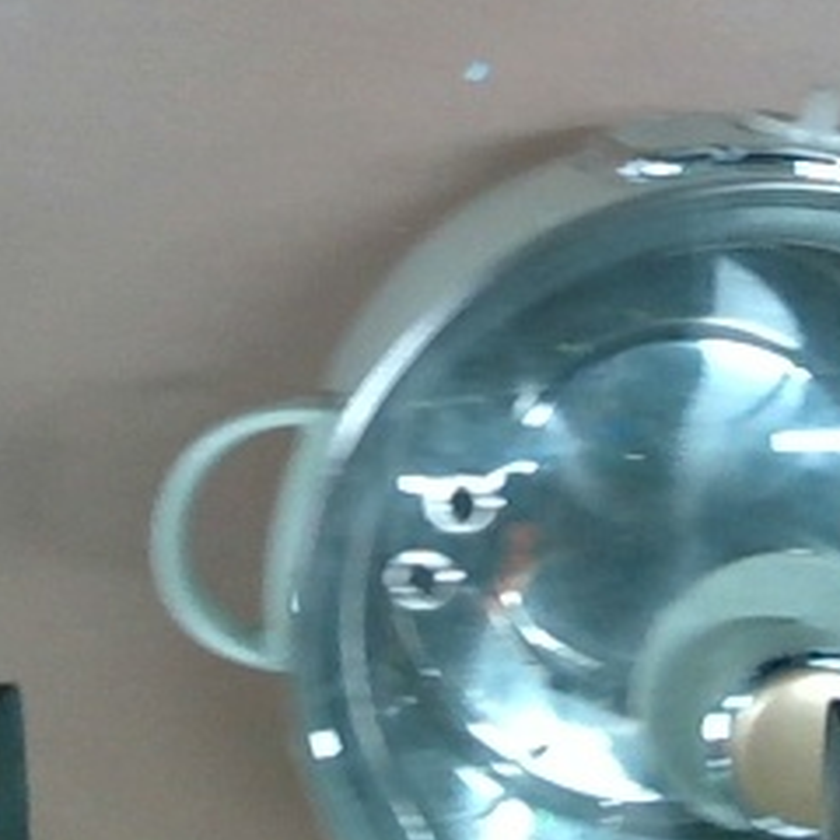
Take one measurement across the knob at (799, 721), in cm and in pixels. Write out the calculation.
True size ~ 3.4 cm
Edges: (760, 813), (824, 666)
Apparent size = sqrt((824 - 760)**2 + (813 - 666)**2) = 160 px
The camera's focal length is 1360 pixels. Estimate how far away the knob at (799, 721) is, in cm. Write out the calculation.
Distance from the camera = focal length * true size / apparent size = 1360 * 3.4 / 160 = 28.9 cm
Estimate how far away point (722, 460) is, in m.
0.43
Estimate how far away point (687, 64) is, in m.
0.46
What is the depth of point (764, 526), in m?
0.43
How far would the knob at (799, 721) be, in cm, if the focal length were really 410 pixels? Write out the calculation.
Distance from the camera = focal length * true size / apparent size = 410 * 3.4 / 160 = 8.7 cm
